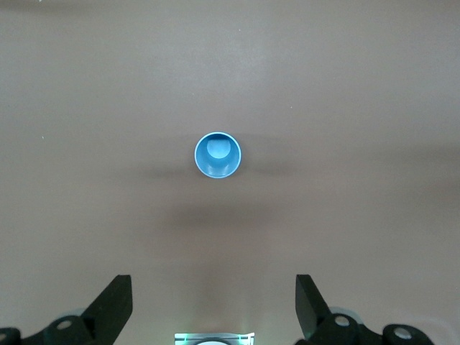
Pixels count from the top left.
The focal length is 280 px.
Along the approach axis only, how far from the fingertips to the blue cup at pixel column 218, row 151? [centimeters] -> 41.1 cm more.
